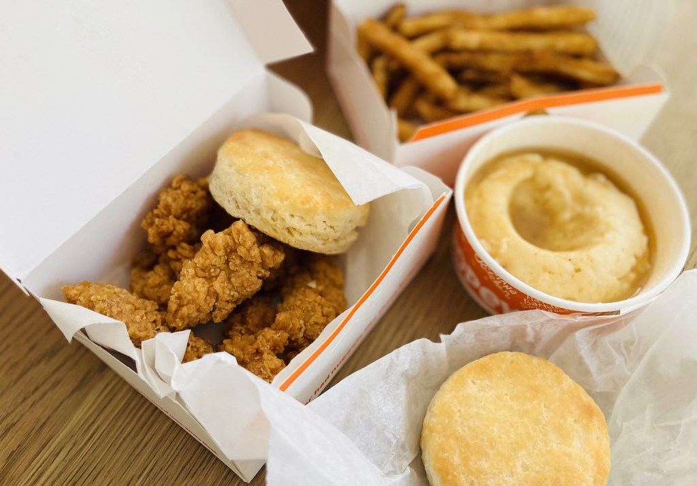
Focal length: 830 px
how big is the mashed potato lengthwise
Report lengths in m. A rough figure will do. Tell me briefly. -> Tip to tip, the mashed potato measures about 0.08 m.
Give me the range from the camera to the breaded chicken piece near (220,276). Report lengths in m. A rough figure will do. Tell me briefly. -> The z-distance from the camera to the breaded chicken piece near (220,276) is 0.30 m.
will need to grip the orange and white cup near (615,162), how wide is it
Report lengths in m. A rough figure will do. Tell me briefly. -> The orange and white cup near (615,162) has a width of 0.09 m.
Please report the distance between the lens and the paper cup of mashed potatoes near (566,219). Report lengths in m. A rough figure will do. Tell me briefly. -> Measured from the camera, the paper cup of mashed potatoes near (566,219) is 0.34 m away.
Set the gripper width for the cup rim: how wide is it? Report lengths in m. A rough figure will do. Tell me briefly. -> The width across the cup rim works out to 0.09 m.
Hey, how wide's the paper cup of mashed potatoes near (566,219)? Report lengths in m. A rough figure will do. Tell me briefly. -> In reality, the paper cup of mashed potatoes near (566,219) is 0.10 m wide.
How far away does the cup rim sit from the point where this was shot? Report lengths in m. A rough figure will do. Tell me briefly. -> The cup rim lies at roughly 0.31 m from the camera.
